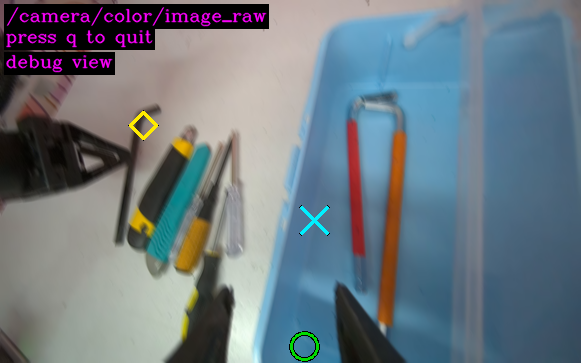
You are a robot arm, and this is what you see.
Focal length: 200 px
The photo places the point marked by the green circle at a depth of 170 mm.
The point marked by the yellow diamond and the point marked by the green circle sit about 367 mm from each other.
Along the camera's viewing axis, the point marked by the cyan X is 206 mm out.
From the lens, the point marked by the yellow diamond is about 337 mm away.
